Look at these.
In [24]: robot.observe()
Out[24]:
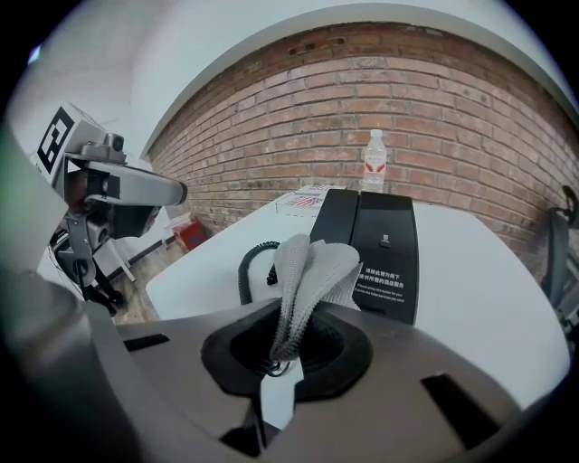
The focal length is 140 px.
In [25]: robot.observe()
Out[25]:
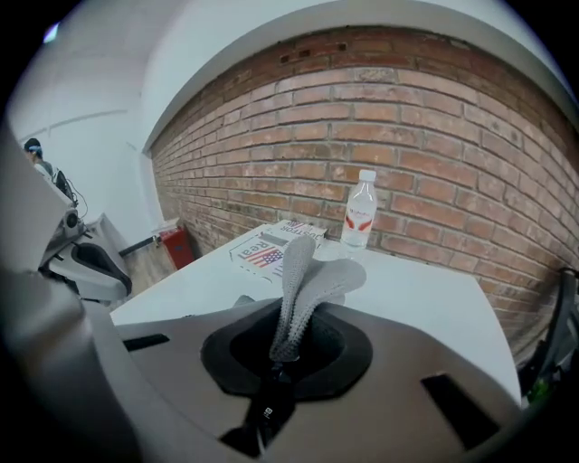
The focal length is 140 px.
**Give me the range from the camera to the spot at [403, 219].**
31.4cm.

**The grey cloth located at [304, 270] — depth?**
10.8cm.

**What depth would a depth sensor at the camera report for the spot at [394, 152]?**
26.9cm.

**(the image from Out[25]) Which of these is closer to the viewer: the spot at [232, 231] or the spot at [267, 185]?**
The spot at [267, 185].

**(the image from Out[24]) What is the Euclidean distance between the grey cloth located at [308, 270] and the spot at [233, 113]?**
84.3cm.

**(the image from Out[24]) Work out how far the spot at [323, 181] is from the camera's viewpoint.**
54.2cm.

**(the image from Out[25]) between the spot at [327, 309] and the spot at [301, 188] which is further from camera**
The spot at [301, 188].

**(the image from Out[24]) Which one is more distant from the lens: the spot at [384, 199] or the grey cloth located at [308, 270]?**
The spot at [384, 199].

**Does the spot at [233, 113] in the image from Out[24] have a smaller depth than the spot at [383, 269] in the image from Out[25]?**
No.

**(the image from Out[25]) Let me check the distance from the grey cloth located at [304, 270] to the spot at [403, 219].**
37.3cm.

